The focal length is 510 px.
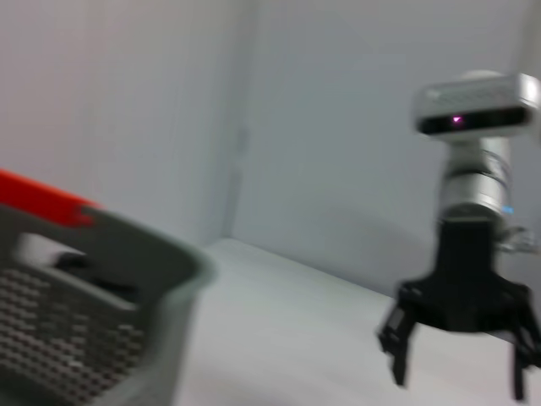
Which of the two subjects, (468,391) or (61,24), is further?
(468,391)

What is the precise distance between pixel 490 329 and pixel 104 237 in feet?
1.03

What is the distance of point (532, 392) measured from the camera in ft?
2.19

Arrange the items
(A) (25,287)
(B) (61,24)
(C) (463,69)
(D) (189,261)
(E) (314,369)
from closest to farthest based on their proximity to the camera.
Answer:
(D) (189,261), (A) (25,287), (B) (61,24), (E) (314,369), (C) (463,69)

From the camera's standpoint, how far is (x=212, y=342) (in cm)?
59.7

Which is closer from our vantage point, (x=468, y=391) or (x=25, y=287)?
(x=25, y=287)

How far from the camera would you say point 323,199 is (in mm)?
899

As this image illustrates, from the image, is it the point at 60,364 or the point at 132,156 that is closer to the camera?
the point at 60,364

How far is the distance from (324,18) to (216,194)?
1.099 ft

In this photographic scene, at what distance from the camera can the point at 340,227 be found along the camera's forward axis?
0.90 m

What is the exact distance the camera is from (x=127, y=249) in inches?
14.40

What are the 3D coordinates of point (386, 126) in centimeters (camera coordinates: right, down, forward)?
(19.9, -13.0, 84.3)

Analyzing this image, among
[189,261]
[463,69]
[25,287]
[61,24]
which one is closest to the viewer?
[189,261]

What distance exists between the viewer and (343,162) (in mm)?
876

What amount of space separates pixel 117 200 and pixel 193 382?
0.24 meters

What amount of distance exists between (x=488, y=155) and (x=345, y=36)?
1.398 feet

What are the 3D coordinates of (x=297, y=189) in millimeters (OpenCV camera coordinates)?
(59, -29, 909)

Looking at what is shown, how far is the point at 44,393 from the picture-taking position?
416mm

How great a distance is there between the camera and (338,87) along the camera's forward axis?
2.790ft

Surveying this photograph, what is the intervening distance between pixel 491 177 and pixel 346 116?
41.5 centimetres

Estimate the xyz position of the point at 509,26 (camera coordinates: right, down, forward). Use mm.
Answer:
(356, -262, 757)

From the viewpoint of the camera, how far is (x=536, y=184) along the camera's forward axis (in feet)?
2.54

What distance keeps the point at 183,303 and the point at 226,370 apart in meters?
0.30
